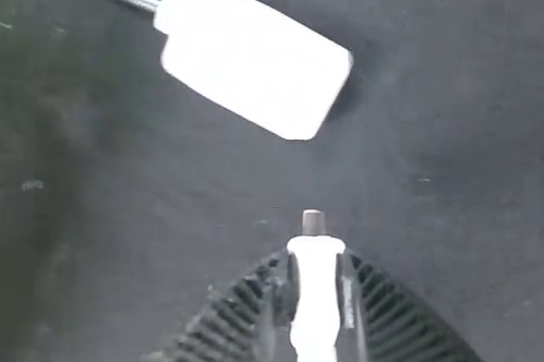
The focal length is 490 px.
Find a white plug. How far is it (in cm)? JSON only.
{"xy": [237, 50], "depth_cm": 14.8}
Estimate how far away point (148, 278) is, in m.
0.210
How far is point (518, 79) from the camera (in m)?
0.166
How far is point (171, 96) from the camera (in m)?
0.174
